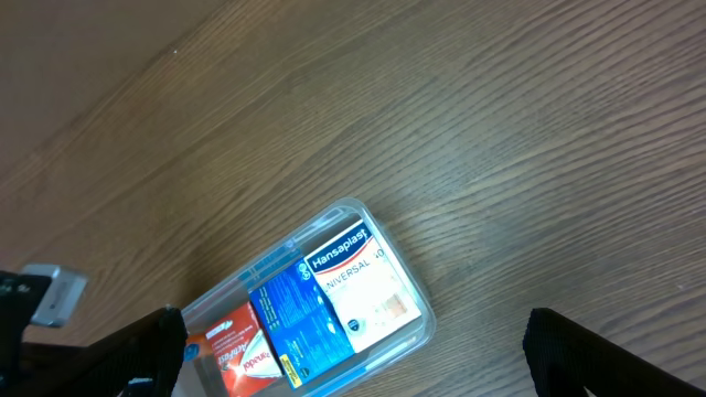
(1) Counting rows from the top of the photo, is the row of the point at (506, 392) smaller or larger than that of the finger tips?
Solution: larger
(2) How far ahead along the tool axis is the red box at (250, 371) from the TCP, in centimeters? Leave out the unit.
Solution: 19.9
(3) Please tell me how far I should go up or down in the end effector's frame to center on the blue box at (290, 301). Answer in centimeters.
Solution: 18.4 down
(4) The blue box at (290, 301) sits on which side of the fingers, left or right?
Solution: left
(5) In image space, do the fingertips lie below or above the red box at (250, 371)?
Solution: above
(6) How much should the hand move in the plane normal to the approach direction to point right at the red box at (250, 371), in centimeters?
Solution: 10.8 left; 25.9 down
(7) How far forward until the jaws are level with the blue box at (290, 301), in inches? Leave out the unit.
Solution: 8.8
